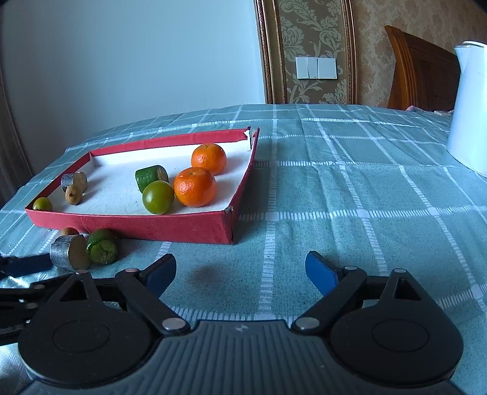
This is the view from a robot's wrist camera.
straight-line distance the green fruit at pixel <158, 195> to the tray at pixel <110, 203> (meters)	0.10
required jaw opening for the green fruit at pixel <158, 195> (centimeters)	3
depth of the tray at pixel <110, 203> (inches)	10
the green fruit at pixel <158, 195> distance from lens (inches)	8
